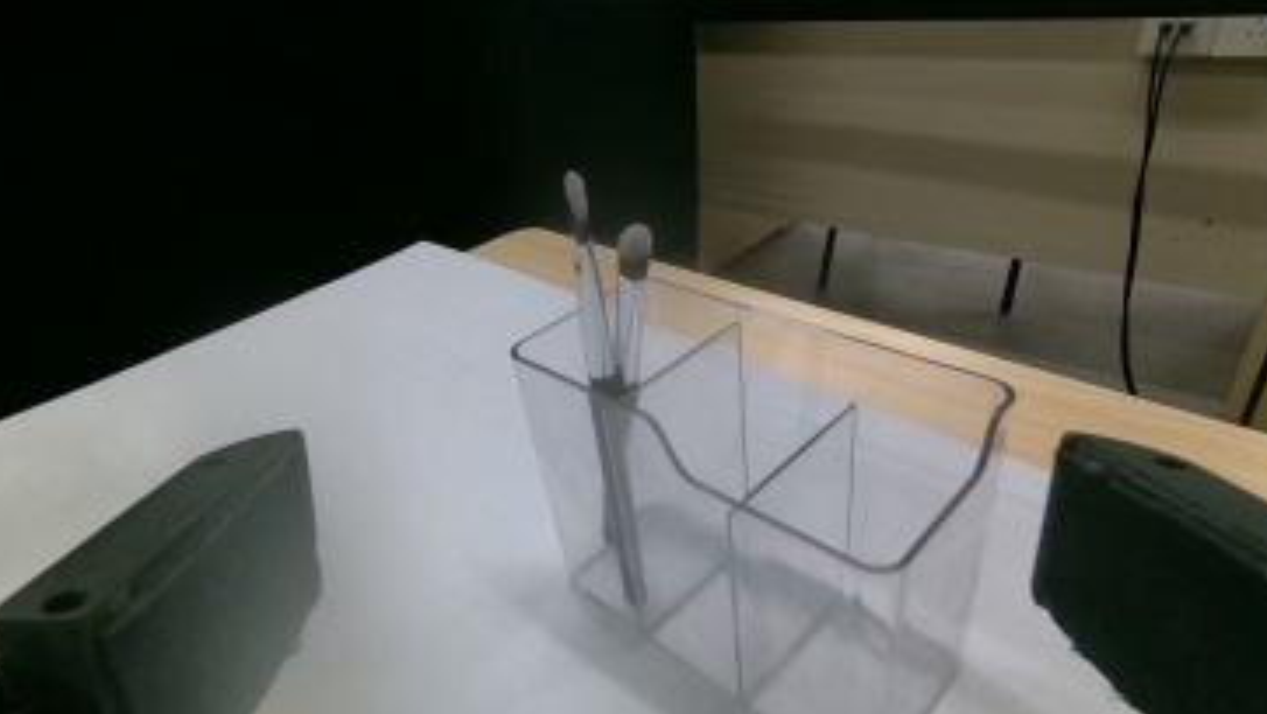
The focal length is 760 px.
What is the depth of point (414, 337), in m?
0.473
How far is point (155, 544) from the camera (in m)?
0.065
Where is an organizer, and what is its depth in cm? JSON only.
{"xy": [771, 484], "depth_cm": 19.7}
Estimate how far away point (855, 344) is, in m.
0.208
